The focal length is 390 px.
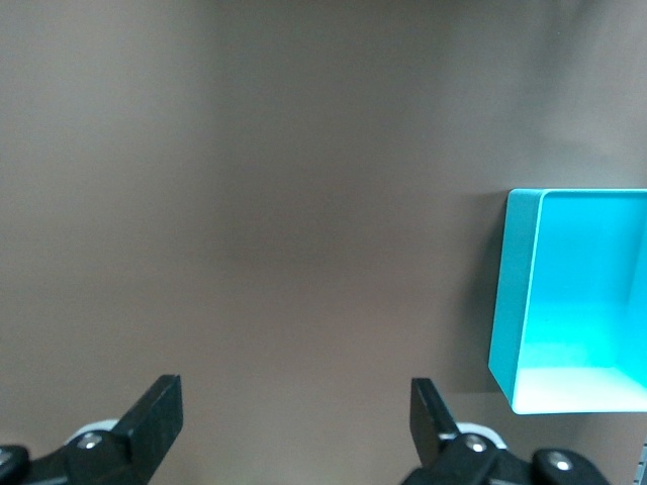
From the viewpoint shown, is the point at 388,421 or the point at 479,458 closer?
the point at 479,458

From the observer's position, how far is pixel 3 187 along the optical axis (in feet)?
1.659

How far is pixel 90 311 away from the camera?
1.813 ft

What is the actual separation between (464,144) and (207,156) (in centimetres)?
33.6

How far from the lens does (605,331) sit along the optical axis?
58.4 centimetres

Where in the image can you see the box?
(516, 293)

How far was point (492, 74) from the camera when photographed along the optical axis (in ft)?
1.625

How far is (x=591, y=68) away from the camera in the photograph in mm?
495

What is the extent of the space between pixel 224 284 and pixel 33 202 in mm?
271

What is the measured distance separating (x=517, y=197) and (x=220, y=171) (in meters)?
0.385

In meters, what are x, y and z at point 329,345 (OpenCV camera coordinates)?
(0.004, 0.150, 0.580)

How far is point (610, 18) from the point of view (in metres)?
0.483

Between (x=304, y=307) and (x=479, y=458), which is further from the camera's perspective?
(x=304, y=307)

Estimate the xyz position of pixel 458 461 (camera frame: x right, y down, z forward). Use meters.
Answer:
(0.033, 0.055, 0.098)

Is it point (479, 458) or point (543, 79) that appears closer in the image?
point (479, 458)

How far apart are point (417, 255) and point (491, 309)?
14.4cm

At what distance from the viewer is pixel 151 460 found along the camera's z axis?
123mm

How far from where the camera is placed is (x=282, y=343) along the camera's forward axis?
22.70 inches
